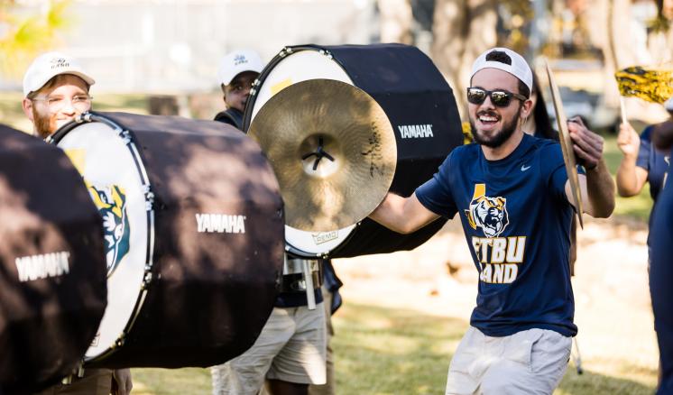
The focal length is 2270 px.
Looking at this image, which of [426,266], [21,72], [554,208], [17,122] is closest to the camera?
[554,208]

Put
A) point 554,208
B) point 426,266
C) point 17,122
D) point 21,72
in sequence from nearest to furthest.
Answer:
point 554,208 < point 426,266 < point 21,72 < point 17,122

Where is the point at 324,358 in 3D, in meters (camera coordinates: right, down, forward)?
(-0.06, 0.81, 11.34)

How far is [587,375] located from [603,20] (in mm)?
31394

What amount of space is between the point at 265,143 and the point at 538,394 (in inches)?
57.4

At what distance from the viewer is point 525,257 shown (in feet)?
28.5

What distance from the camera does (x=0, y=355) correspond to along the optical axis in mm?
5700

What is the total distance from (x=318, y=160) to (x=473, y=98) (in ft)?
2.21

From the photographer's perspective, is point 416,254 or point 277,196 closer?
point 277,196

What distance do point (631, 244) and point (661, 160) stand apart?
9.52 meters

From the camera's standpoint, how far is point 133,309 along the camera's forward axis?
6987 mm

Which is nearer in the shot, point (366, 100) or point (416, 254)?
point (366, 100)

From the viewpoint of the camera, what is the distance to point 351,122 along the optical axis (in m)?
9.04

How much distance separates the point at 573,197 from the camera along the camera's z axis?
8.16m

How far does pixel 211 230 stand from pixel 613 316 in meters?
12.5

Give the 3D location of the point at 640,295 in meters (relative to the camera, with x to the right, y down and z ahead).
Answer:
(2.66, 0.86, 19.85)

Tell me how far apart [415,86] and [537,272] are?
1.93 meters

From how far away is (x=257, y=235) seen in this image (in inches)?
288

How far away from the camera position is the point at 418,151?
1006cm

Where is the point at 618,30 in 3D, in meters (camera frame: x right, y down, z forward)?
(4.60, -2.73, 37.02)

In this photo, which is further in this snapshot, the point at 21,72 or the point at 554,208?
the point at 21,72

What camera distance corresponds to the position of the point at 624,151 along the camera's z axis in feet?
39.5

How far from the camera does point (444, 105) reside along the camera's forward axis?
34.6 ft
